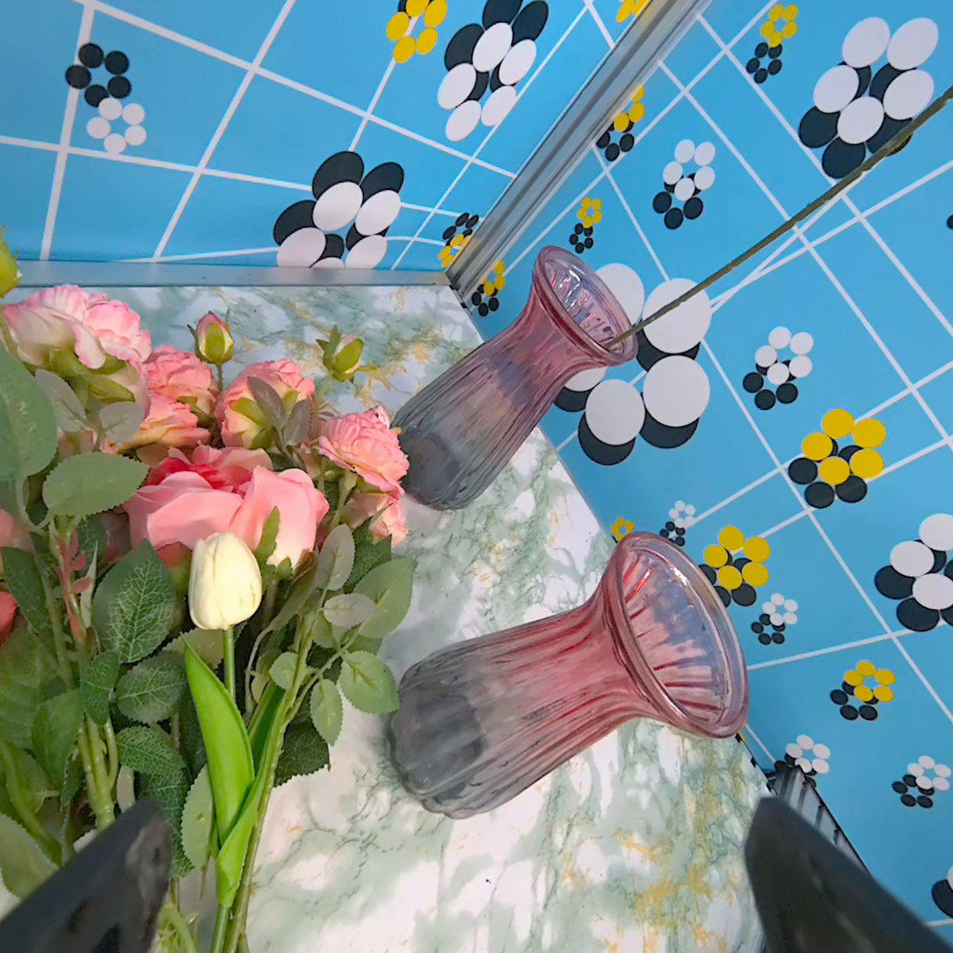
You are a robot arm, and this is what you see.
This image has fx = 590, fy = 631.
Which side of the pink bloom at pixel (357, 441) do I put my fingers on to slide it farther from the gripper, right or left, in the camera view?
Right
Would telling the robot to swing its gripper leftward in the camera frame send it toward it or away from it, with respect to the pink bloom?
Toward it
